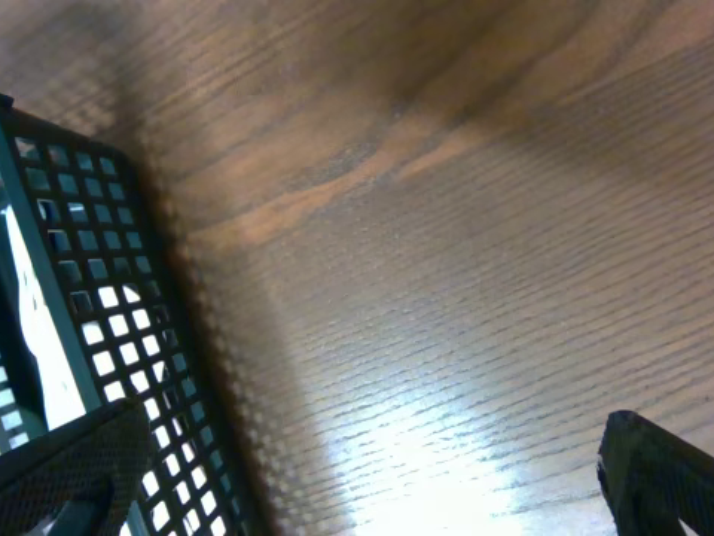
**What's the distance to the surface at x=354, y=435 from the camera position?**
The camera is 23.4 centimetres from the surface at x=354, y=435.

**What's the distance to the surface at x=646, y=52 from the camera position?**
The camera is 19.0 centimetres from the surface at x=646, y=52.

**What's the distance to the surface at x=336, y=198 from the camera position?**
The camera is 22.6 centimetres from the surface at x=336, y=198.

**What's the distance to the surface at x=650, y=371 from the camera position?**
The camera is 19.9 centimetres from the surface at x=650, y=371.

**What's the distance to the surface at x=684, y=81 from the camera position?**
The camera is 18.7 centimetres from the surface at x=684, y=81.

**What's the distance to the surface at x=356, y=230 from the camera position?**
The camera is 22.5 centimetres from the surface at x=356, y=230.

